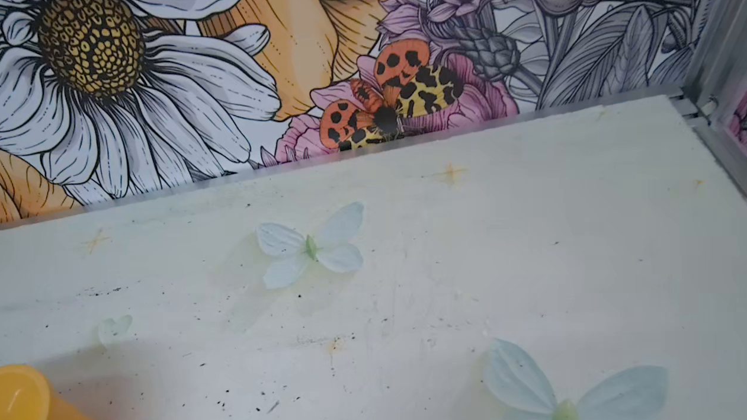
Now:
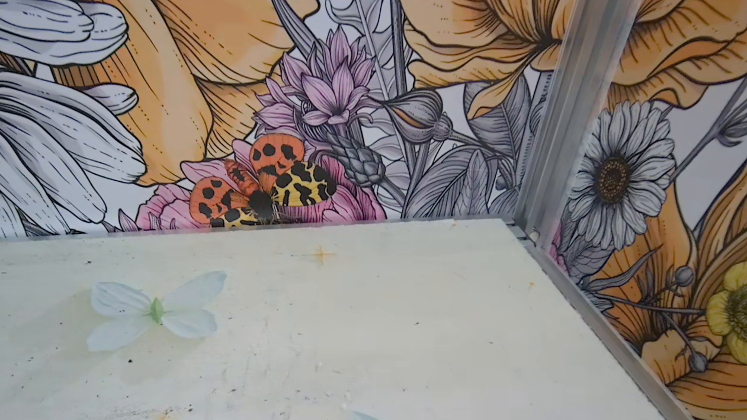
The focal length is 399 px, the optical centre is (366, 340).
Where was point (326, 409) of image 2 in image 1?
[468, 336]
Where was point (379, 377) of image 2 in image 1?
[517, 303]
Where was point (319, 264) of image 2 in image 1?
[449, 185]
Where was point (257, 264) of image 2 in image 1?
[390, 192]
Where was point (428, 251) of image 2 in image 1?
[569, 155]
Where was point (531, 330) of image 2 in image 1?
[690, 243]
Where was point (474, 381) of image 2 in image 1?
[617, 305]
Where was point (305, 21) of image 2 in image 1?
out of view
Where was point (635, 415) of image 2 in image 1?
out of view
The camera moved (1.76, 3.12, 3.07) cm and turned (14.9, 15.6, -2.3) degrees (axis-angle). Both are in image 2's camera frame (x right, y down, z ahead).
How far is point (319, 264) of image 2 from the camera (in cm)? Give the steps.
Same point in image 1: (449, 185)
Lens distortion: small, but non-square pixels can throw off triangulation
Depth by eye ≈ 34.8 cm
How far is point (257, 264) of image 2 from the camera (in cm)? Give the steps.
Same point in image 1: (390, 192)
Lens distortion: small, but non-square pixels can throw off triangulation
Depth by eye ≈ 34.5 cm
